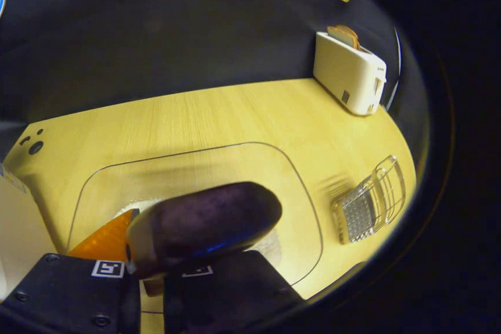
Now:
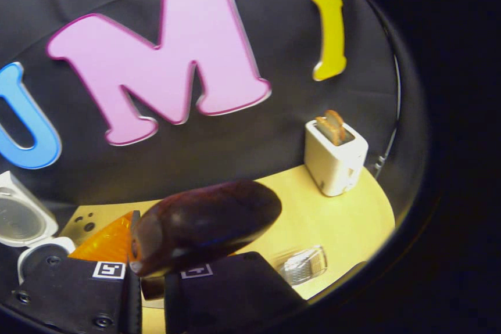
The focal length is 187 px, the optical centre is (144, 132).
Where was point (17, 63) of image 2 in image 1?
out of view
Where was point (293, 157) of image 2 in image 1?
[301, 67]
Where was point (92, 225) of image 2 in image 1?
[40, 145]
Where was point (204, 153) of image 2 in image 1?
[205, 17]
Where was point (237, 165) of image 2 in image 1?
[243, 52]
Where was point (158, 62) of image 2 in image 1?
out of view
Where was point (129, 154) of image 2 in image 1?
[96, 6]
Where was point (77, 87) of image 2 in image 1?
out of view
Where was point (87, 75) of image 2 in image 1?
out of view
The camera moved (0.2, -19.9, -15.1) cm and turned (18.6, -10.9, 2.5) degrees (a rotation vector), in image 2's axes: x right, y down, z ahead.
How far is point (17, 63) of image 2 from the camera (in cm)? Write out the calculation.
Same point in image 1: out of view, so can't triangulate
Depth ≈ 29.9 cm
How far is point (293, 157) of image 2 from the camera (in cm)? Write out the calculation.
Same point in image 1: (301, 67)
Lens distortion: too large to triangulate
Depth ≈ 43.4 cm
